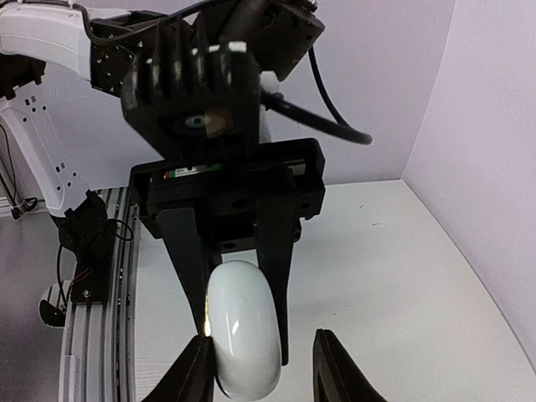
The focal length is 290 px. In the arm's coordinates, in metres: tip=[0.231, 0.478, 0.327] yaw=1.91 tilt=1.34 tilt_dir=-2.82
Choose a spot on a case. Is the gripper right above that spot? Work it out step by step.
Case: pixel (244, 336)
Spot straight below the gripper: (260, 348)
Gap right in the image ≈ -0.006 m
Gap up in the image ≈ 0.001 m
Image right, in the arm's axes = (cos(yaw), sin(yaw)) = (cos(1.91), sin(1.91)) = (-0.333, 0.943)
Image up, in the arm's axes = (-sin(yaw), cos(yaw)) = (-0.943, -0.333)
Move = gap right × image right + gap up × image up = -0.006 × (-0.333, 0.943) + 0.001 × (-0.943, -0.333) = (0.001, -0.006) m
New position = tip + move = (0.231, 0.478) + (0.001, -0.006) = (0.232, 0.472) m
Distance to move = √(0.001² + (-0.006)²) = 0.006 m
Lined up (within 0.02 m)? 0.006 < 0.02, so yes
